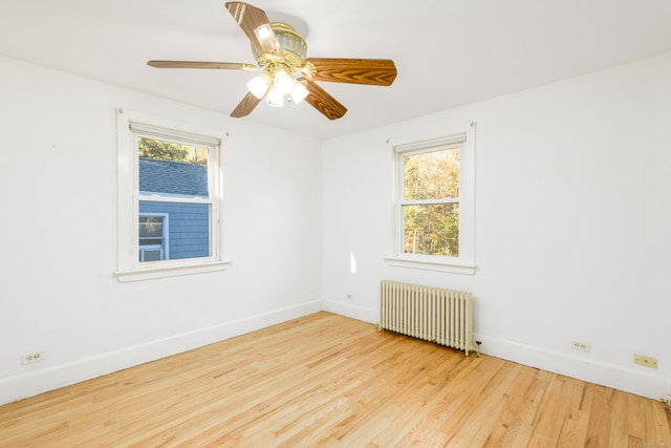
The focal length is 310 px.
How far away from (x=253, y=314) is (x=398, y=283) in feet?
5.75

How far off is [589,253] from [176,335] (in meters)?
3.77

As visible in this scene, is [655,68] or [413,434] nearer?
[413,434]

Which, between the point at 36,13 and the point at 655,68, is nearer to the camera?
the point at 36,13

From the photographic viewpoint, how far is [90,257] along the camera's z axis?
2.61 m

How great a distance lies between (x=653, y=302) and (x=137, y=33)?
3.99 metres

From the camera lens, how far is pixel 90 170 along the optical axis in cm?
262

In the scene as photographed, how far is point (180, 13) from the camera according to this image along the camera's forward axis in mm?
1761

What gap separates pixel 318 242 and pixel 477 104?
2.62 meters

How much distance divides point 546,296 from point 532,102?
1719 mm

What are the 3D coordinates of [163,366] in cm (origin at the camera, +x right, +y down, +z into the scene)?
(-155, 128, 280)

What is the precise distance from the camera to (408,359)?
2.95m

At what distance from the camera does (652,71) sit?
228 cm

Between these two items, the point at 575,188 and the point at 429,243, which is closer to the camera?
the point at 575,188

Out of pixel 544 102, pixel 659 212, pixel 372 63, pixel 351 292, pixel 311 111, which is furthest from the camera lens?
pixel 351 292

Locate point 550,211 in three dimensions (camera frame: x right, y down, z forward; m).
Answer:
(1.87, -0.11, 2.71)

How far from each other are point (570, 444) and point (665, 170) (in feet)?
6.48

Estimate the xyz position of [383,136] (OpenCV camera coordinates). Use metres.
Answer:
(0.59, -1.07, 3.86)

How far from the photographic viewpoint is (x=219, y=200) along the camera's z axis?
3.46 m

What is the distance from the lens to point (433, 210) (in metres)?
3.55

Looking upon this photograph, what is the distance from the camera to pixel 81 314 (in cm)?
256

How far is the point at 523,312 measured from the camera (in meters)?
2.86

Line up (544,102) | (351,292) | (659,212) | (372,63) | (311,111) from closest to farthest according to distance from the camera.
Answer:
1. (372,63)
2. (659,212)
3. (544,102)
4. (311,111)
5. (351,292)
